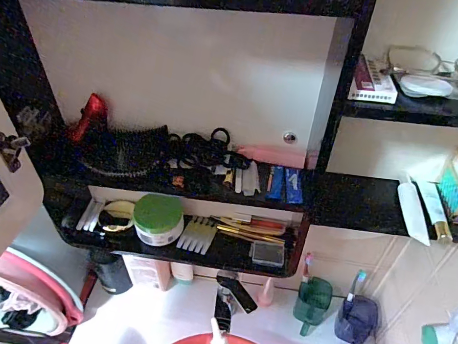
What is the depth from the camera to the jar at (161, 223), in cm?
63.5
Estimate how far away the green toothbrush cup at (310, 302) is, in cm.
78.5
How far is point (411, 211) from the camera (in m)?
0.490
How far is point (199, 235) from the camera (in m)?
0.649
